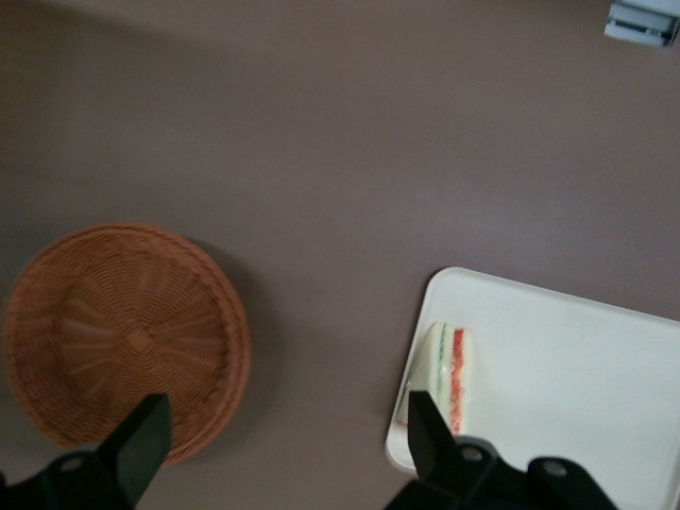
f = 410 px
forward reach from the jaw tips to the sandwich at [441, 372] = 32.9 centimeters
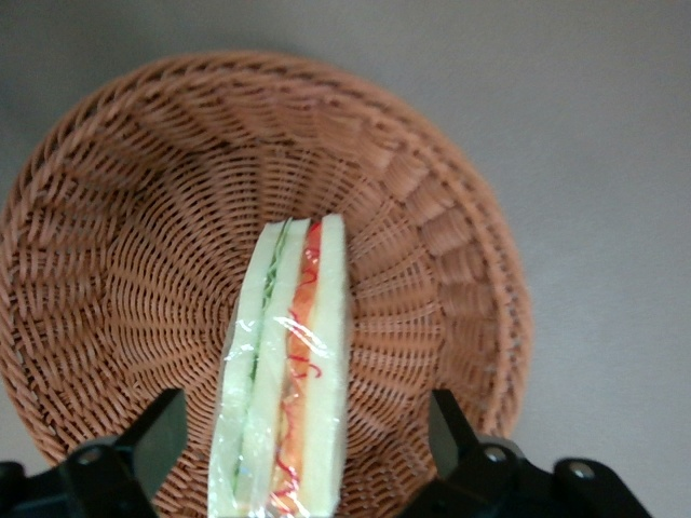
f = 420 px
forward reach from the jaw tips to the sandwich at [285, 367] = 1.5 centimeters
